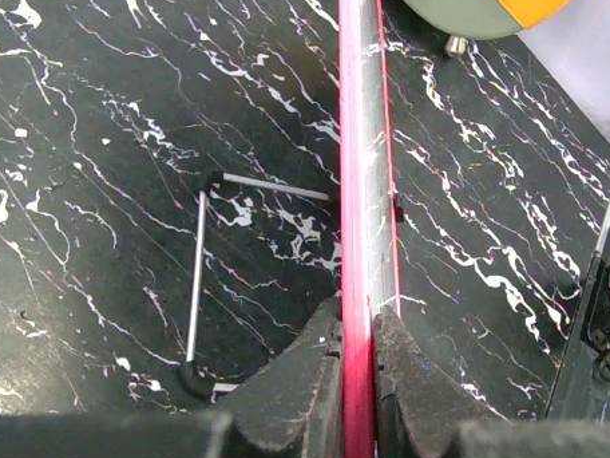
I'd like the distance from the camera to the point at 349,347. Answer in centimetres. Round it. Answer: 12
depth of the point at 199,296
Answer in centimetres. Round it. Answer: 38
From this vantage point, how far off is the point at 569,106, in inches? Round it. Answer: 30
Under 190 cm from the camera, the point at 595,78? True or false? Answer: True
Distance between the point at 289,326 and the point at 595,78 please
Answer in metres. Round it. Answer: 0.61
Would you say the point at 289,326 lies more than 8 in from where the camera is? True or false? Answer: True
